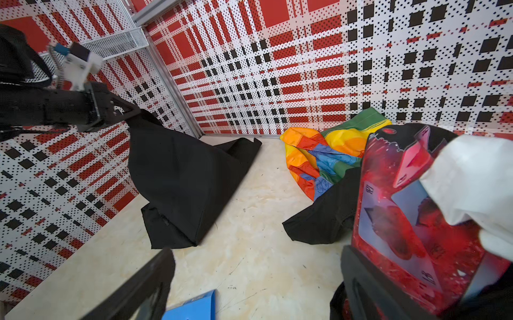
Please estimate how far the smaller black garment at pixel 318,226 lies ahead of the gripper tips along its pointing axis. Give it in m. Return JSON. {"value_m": 0.178}
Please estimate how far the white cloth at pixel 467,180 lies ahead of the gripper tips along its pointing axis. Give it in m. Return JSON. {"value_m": 0.065}
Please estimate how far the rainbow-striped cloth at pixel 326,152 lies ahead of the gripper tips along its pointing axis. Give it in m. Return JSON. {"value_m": 0.346}
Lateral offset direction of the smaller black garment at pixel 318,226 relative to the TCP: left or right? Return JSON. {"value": "right"}
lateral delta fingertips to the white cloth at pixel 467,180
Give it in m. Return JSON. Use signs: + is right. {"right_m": 0.181}
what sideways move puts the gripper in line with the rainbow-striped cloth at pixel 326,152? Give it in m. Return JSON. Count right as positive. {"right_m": 0.175}
